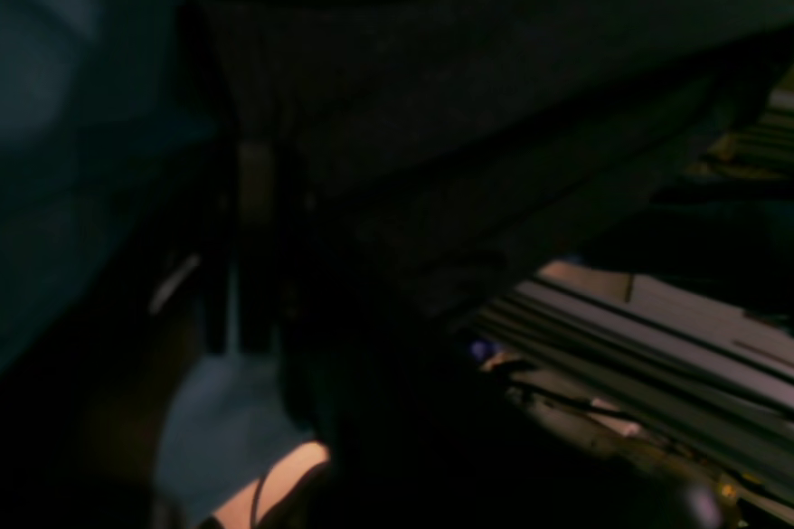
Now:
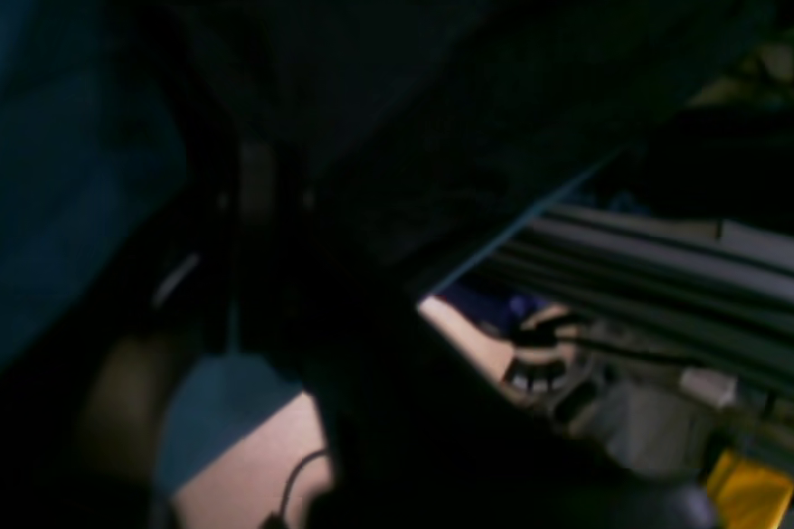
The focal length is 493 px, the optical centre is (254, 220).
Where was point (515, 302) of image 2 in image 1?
[477, 346]
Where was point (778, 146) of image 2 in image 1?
[708, 215]
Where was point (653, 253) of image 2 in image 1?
[610, 321]
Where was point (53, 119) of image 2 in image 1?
[143, 198]
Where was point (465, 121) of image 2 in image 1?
[477, 204]
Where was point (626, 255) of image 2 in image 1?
[586, 320]
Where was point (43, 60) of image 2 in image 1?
[143, 145]
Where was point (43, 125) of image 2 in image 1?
[134, 203]
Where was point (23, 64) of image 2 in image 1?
[126, 149]
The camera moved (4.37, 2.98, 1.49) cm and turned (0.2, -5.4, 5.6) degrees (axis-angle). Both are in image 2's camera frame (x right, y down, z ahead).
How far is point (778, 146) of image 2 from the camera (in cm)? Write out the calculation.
Match in image 1: (708, 215)
Lens distortion: too large to triangulate
Depth ≈ 75.9 cm
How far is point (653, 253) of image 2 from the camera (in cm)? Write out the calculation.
Match in image 1: (610, 321)
Lens distortion: small
Corrected for the turn = (610, 321) rotated by (-0.2, 5.4, -5.6) degrees = (696, 290)
Disparity in x = 696 - 653 = 43 px
Pixels from centre = 696 - 254 = 442 px
Depth = (focal length * move right - pixels from centre * move ahead) / disparity = (493 * 4.37 - 442 * 1.49) / 43 = (2154.41 - 658.58) / 43 = 1495.83 / 43 = 34.8 cm
